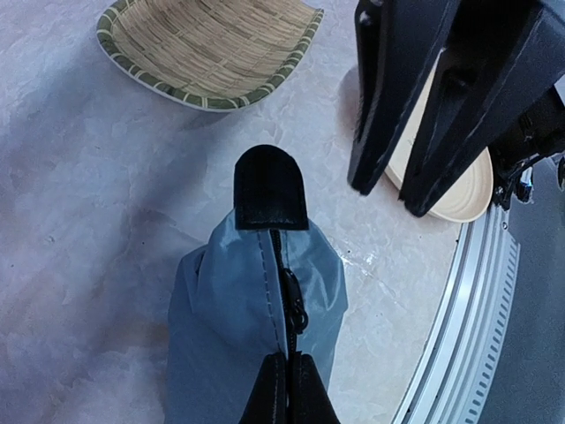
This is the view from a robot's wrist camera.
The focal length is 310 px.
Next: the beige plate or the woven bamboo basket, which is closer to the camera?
the woven bamboo basket

